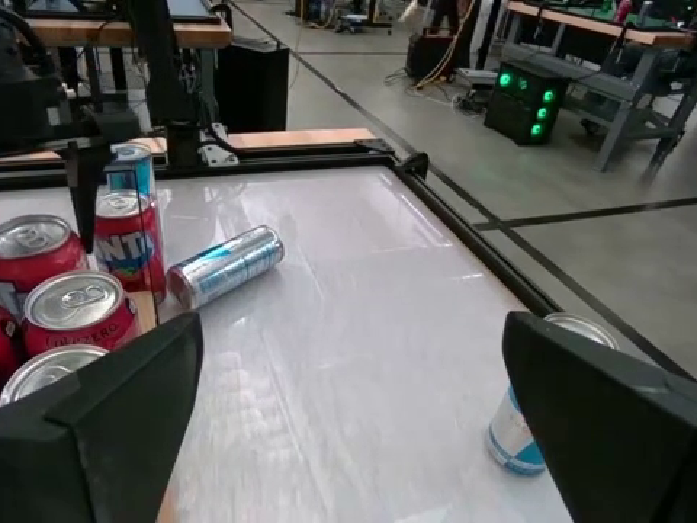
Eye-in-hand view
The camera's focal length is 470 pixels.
1. In Hebrew reading order, which of the slim blue-and-silver can at pixel [510, 443] or the blue can at pixel [132, 167] would be read last?
the blue can
2. With the photo rotated by two full turns, is the blue can at pixel [132, 167] to the right or left of the slim blue-and-silver can at pixel [510, 443]?
left
